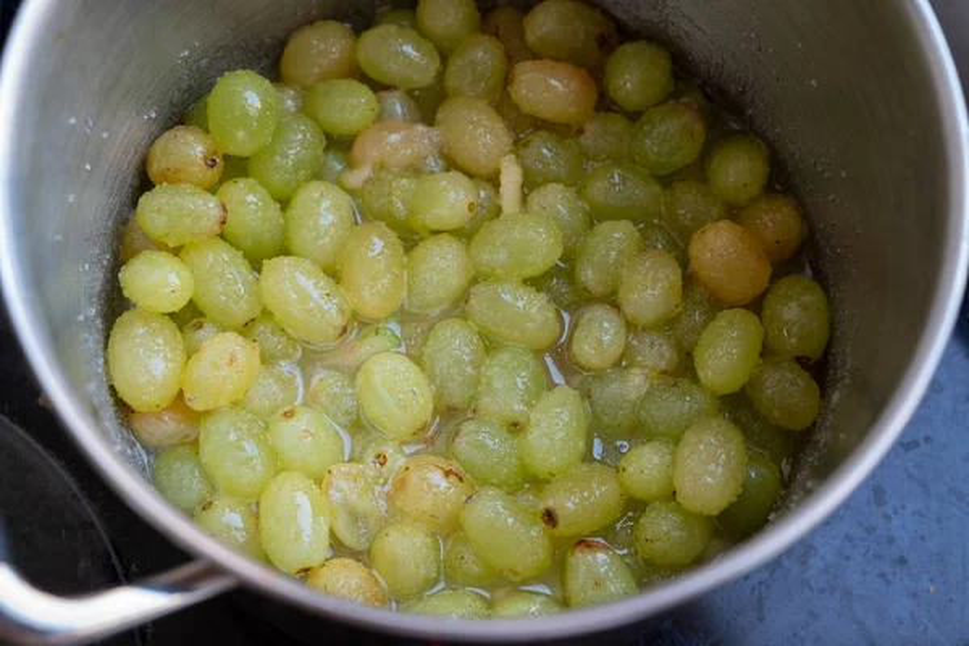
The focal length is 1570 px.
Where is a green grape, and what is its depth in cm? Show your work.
Position in the image: (294, 524)
Opposite edges: (286, 472), (301, 572)
Size in pixels = √((301 − 286)² + (572 − 472)²) = 101 px
Physical size ≈ 2.2 cm
Depth = focal length × physical size / size in pixels = 1570 × 2.2 / 101 = 34.2 cm
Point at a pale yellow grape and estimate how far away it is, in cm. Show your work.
Position in the image: (146, 359)
Opposite edges: (141, 310), (151, 411)
Size in pixels = √((151 − 141)² + (411 − 310)²) = 101 px
Physical size ≈ 2.2 cm
Depth = focal length × physical size / size in pixels = 1570 × 2.2 / 101 = 34.2 cm
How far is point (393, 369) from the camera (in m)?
0.36
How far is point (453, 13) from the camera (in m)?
0.40
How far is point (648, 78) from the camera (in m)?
0.40
